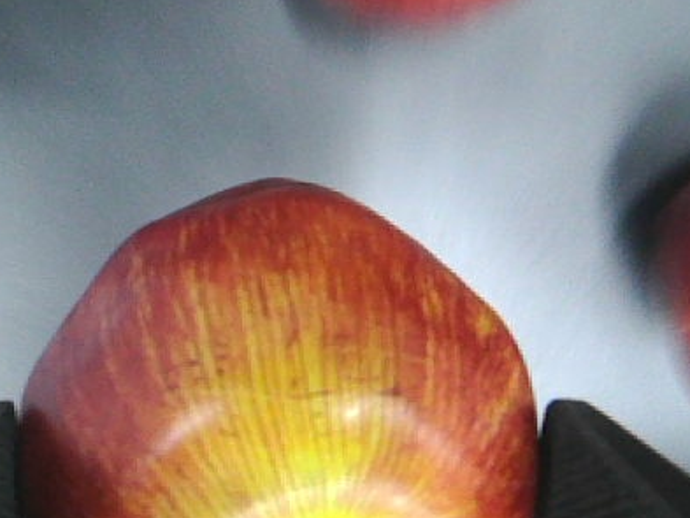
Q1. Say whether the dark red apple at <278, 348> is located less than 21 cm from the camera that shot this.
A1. yes

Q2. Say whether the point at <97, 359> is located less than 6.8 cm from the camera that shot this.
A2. no

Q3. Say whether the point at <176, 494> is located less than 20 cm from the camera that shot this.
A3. yes

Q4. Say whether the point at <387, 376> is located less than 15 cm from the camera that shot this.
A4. yes

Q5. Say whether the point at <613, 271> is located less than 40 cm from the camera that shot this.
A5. yes

